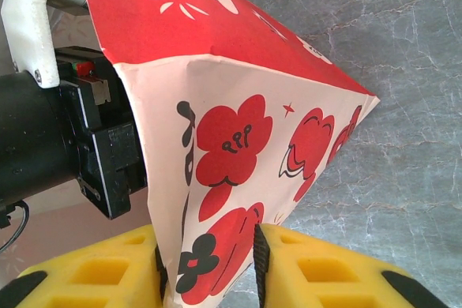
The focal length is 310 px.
finger alignment to the red-and-white paper gift bag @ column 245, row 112: right by 1.1 centimetres; up by 2.9 centimetres
the red-and-white paper gift bag depth along approach from fingertips: 2.8 centimetres
